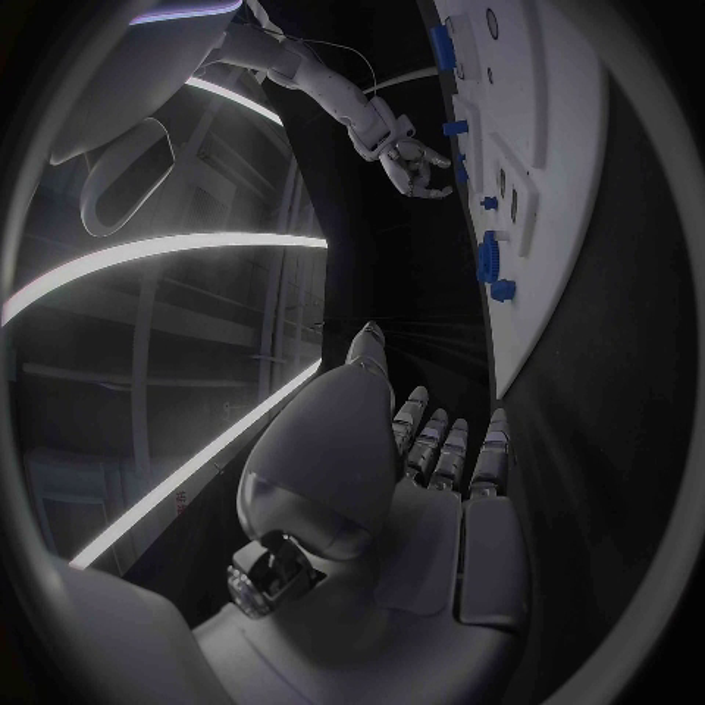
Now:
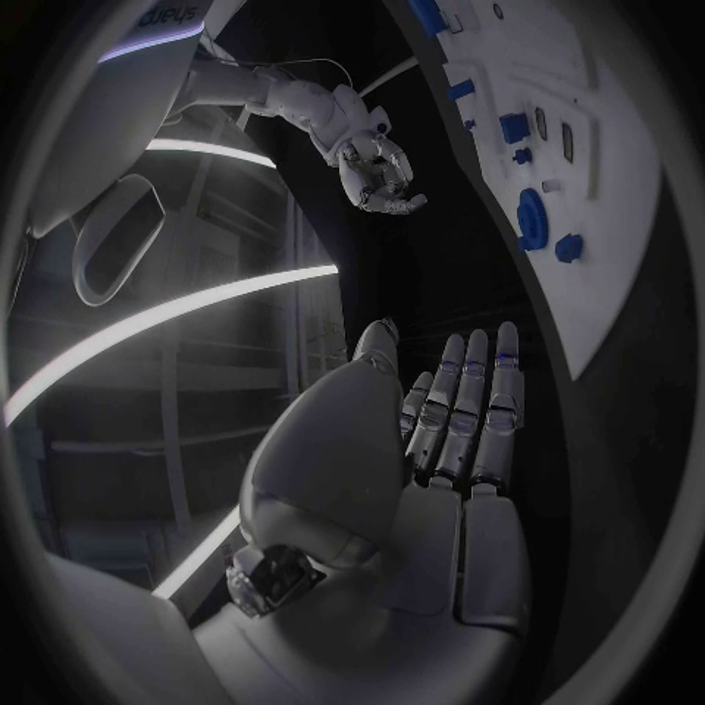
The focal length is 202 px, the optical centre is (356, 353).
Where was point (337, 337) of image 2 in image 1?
[316, 310]
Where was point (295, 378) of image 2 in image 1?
[269, 341]
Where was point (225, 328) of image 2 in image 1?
[207, 275]
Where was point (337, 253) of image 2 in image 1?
[328, 230]
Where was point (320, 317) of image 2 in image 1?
[302, 287]
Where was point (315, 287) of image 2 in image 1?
[302, 256]
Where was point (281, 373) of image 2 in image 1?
[256, 333]
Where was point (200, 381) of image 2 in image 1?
[175, 323]
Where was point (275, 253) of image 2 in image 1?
[268, 212]
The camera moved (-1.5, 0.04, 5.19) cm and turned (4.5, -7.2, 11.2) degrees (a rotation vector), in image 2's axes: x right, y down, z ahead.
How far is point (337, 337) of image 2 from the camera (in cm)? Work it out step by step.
Match in image 1: (316, 310)
Lens distortion: too large to triangulate
Estimated depth ≈ 301.0 cm
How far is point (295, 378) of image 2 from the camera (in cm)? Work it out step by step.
Match in image 1: (269, 341)
Lens distortion: small
Corrected for the turn = (269, 341) rotated by (-4.5, 7.2, -11.2) degrees = (298, 371)
Shift in y = 371 − 378 = -7 px, too small to triangulate
Estimated depth ≈ 232.5 cm
